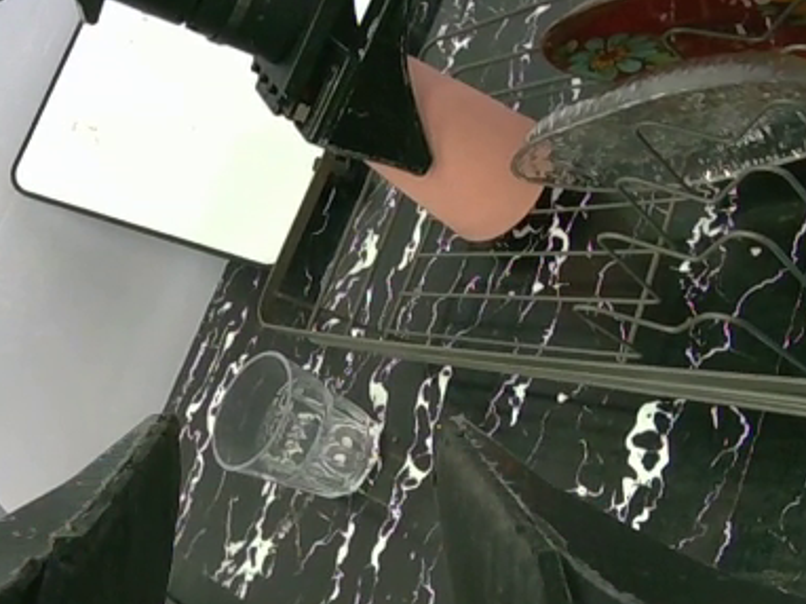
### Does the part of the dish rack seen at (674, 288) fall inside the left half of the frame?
no

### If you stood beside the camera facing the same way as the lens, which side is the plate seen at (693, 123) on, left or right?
right

